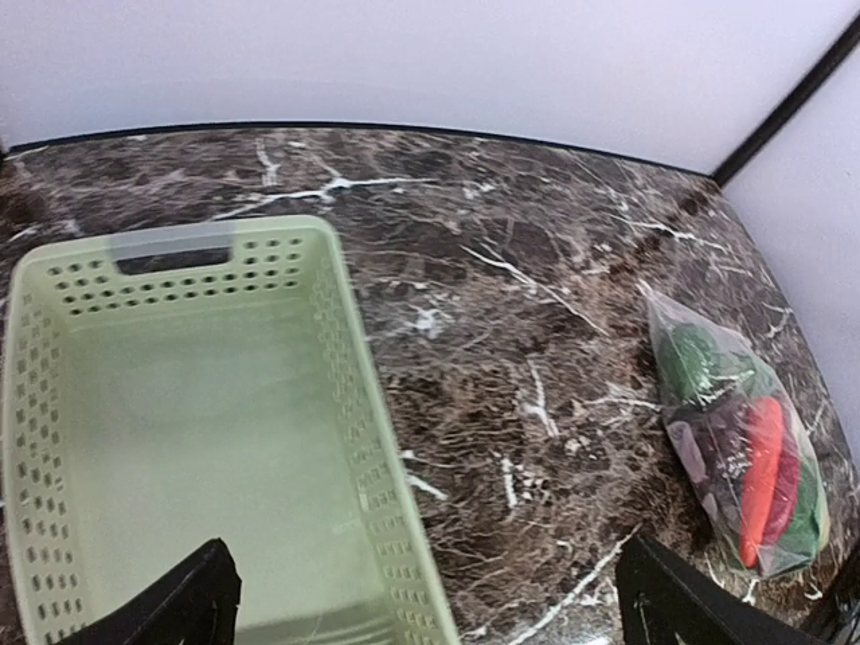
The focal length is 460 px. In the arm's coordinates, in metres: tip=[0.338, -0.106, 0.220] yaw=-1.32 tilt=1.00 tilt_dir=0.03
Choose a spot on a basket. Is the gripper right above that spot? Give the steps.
Basket: at (192, 403)
Going straight down, the gripper lands at: (321, 571)
Offset right in the image ≈ -0.096 m
Offset up in the image ≈ 0.101 m
Image right, in the arm's axes = (cos(yaw), sin(yaw)) = (cos(-1.32), sin(-1.32)) = (0.248, -0.969)
Image up, in the arm's axes = (-sin(yaw), cos(yaw)) = (0.969, 0.248)
Move = offset right × image right + offset up × image up = -0.096 × (0.248, -0.969) + 0.101 × (0.969, 0.248) = (0.074, 0.118) m
Target = tip + move = (0.338, -0.106) + (0.074, 0.118) = (0.412, 0.012) m
Distance to move = √(0.074² + 0.118²) = 0.139 m
Lined up (within 0.02 m)? 0.139 ≥ 0.02, so no
